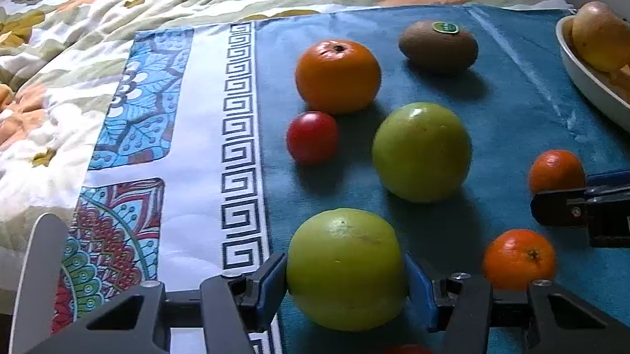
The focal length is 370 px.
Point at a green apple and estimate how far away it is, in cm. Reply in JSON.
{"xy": [346, 270], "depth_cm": 12.9}
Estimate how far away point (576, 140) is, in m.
0.247
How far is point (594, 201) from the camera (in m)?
0.130
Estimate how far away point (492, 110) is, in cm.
26.7
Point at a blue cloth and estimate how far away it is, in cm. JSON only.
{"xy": [504, 110], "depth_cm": 26.7}
